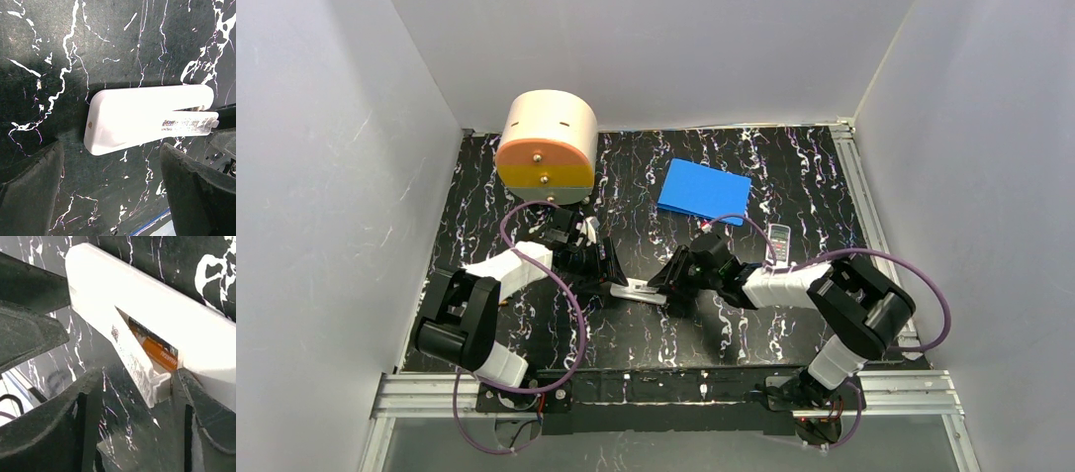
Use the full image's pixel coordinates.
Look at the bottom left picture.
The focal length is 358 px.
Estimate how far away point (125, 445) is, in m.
0.302
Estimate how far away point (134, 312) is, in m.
0.168
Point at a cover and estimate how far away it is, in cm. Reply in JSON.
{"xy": [137, 364], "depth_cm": 15.9}
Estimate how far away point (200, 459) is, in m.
0.076
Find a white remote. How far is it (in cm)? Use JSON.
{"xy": [211, 343], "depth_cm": 13.6}
